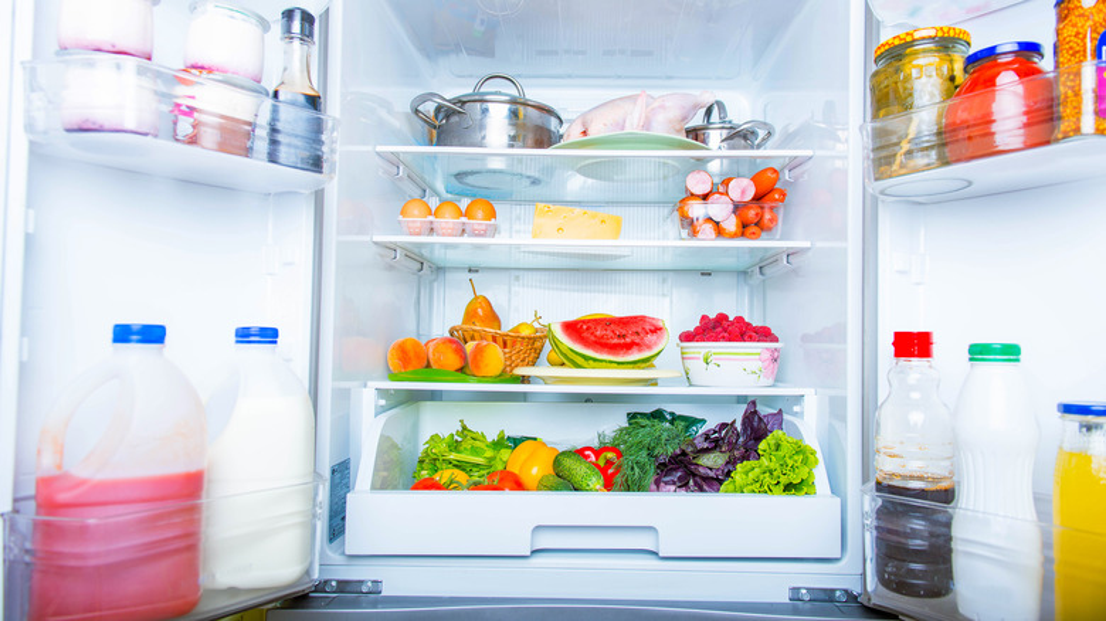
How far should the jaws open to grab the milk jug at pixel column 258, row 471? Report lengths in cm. The milk jug at pixel column 258, row 471: about 11.2 centimetres.
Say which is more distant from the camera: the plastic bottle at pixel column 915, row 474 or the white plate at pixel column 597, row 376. The white plate is deeper.
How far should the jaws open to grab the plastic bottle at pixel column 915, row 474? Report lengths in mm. Roughly 82 millimetres.
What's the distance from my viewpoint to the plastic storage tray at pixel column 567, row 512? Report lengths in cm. Somewhere near 90.6 centimetres.
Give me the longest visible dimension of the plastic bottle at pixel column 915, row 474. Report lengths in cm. Roughly 29.3 centimetres at its longest.
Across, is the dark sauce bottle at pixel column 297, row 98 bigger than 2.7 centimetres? yes
